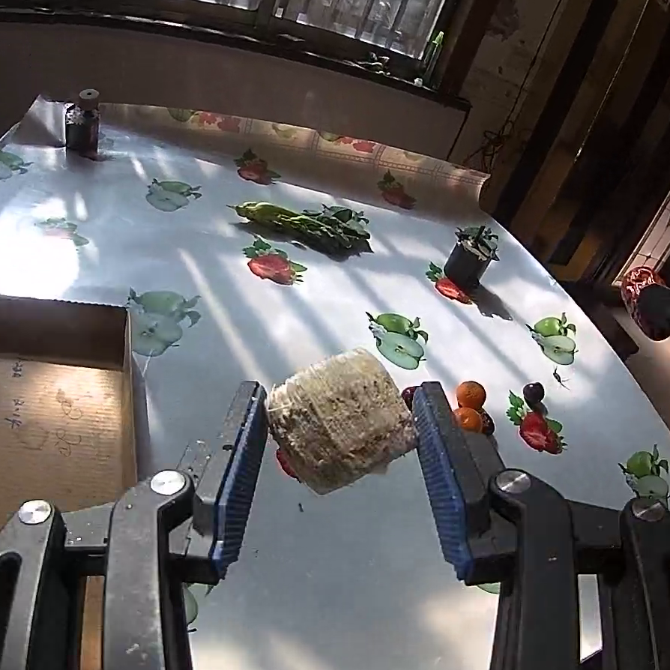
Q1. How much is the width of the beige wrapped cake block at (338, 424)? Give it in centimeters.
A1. about 3.3 cm

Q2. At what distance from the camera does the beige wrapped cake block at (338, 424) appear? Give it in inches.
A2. about 4.1 in

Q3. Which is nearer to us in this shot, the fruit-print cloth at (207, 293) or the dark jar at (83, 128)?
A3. the fruit-print cloth

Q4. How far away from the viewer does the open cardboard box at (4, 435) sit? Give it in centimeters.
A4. about 26.4 cm

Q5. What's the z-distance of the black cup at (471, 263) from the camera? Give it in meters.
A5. about 0.656 m

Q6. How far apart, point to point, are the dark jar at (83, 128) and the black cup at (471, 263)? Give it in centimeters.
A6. about 63.0 cm

